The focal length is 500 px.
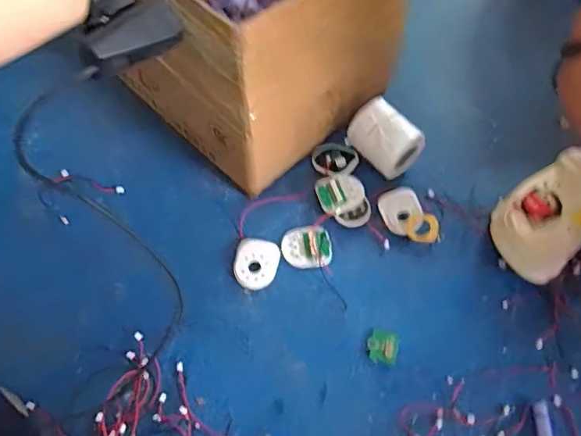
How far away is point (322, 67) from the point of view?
21.35 inches

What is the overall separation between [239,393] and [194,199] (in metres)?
0.242

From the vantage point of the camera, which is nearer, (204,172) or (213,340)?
(213,340)

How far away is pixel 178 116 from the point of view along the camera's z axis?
2.083ft

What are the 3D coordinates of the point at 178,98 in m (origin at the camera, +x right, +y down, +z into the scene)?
(-0.139, -0.148, 0.627)

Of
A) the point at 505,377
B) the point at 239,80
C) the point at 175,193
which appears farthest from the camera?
the point at 175,193

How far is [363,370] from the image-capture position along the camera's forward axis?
541 mm

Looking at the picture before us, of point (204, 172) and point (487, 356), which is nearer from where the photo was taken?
point (487, 356)

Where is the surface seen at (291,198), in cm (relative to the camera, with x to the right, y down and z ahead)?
(0.2, -2.5, 62.8)

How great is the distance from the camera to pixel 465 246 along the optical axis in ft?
1.996

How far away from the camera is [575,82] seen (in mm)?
478

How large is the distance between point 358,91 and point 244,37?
0.844ft

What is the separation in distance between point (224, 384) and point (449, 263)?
29.6 centimetres

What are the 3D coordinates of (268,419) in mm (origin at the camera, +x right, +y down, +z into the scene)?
(-23, 208, 515)

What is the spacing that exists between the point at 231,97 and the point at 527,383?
1.431 feet

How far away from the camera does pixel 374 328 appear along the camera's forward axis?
0.562 metres

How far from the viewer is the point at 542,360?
0.540 metres

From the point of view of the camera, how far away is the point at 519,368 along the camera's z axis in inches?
21.10

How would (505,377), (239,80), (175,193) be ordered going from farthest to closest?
(175,193) → (505,377) → (239,80)

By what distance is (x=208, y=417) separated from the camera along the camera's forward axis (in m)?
0.514

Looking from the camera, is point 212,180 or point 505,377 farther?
point 212,180

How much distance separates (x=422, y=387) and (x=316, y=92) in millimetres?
349

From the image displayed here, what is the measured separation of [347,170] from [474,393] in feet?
0.985
